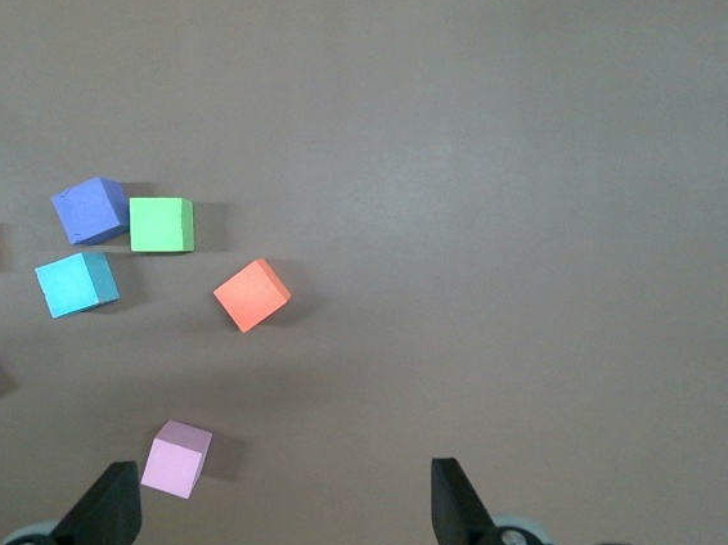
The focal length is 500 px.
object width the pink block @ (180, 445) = 0.062 metres.
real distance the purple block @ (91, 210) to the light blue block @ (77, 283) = 0.085 metres.
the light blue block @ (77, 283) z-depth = 0.565 metres.
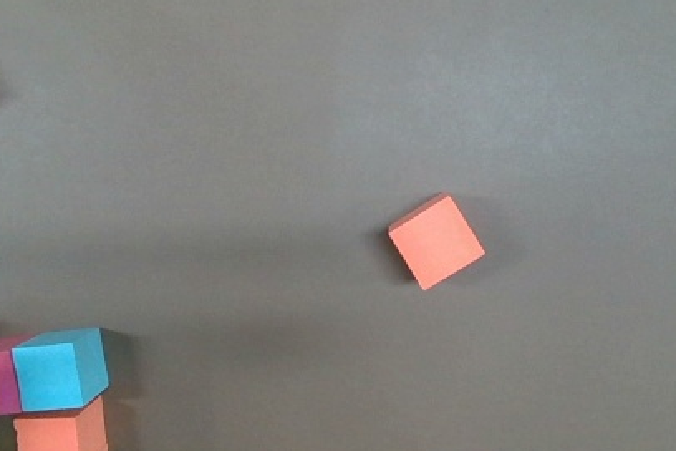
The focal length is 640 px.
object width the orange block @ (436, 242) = 0.062 metres.
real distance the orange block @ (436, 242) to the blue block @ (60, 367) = 0.356 metres.
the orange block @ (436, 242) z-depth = 0.550 metres.
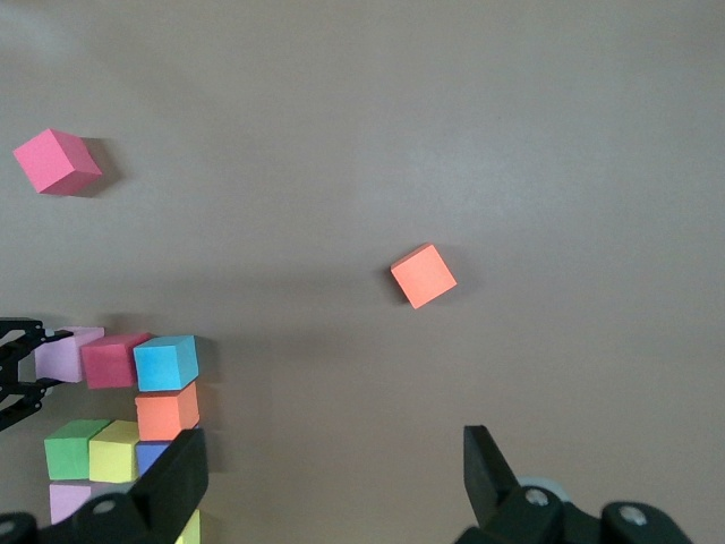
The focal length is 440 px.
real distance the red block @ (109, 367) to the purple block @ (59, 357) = 0.063 metres.
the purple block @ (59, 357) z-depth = 0.568 metres.
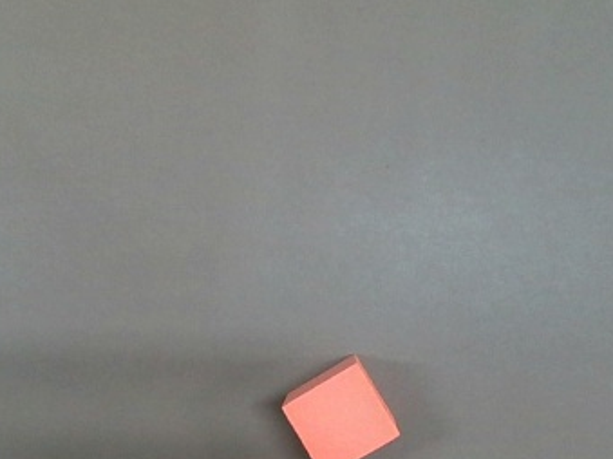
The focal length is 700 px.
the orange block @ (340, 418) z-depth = 0.486 metres.
